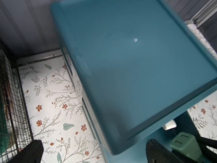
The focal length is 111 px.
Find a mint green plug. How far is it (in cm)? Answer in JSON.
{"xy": [186, 142], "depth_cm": 18.4}
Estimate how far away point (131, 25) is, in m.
0.16
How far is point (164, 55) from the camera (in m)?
0.15
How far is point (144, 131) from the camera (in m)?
0.11
